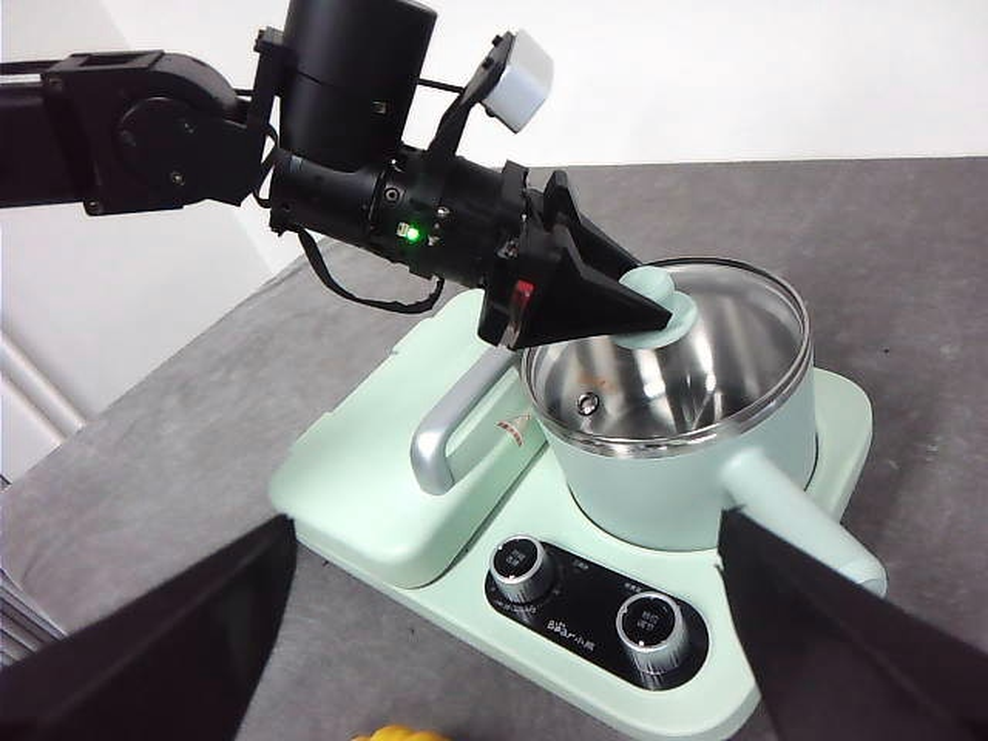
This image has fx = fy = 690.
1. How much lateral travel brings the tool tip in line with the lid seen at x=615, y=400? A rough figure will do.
right: 6 cm
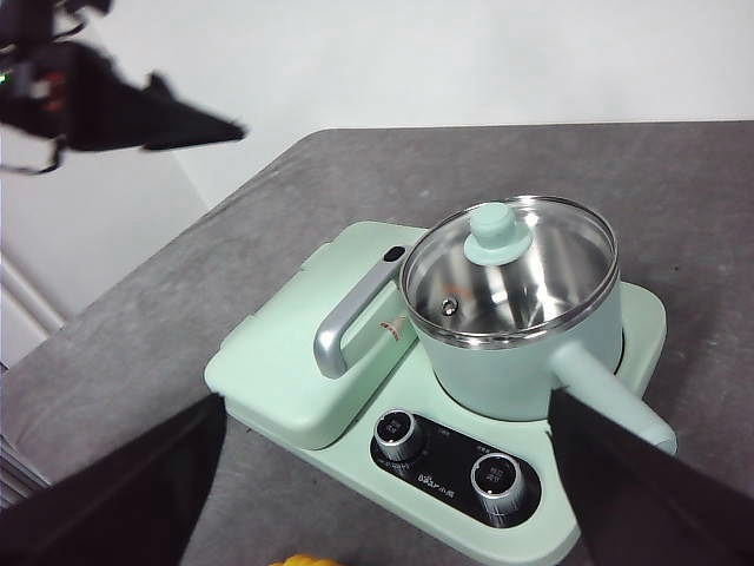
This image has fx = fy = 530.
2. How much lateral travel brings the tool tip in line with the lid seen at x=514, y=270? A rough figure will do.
right: 9 cm
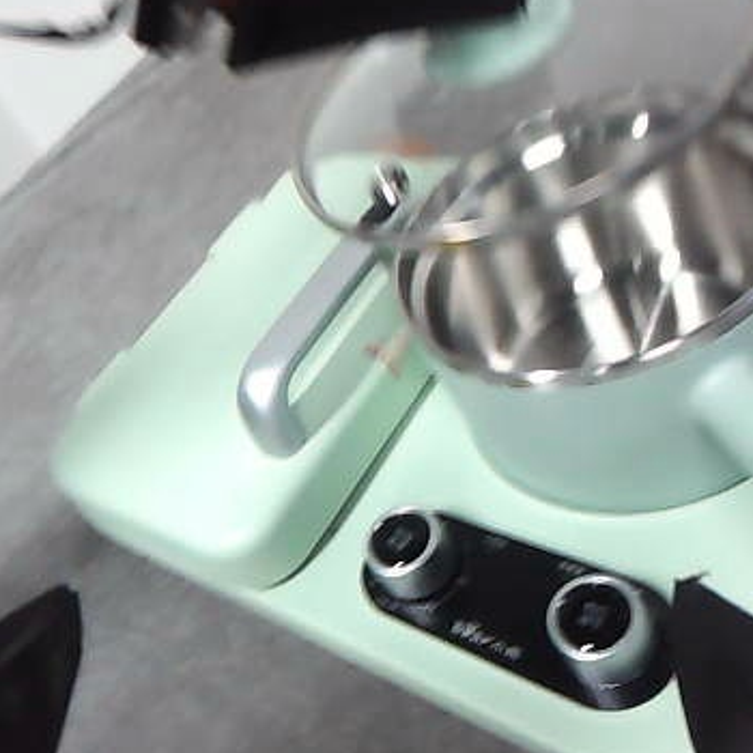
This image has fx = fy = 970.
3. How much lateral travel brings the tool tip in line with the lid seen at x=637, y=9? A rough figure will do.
right: 9 cm
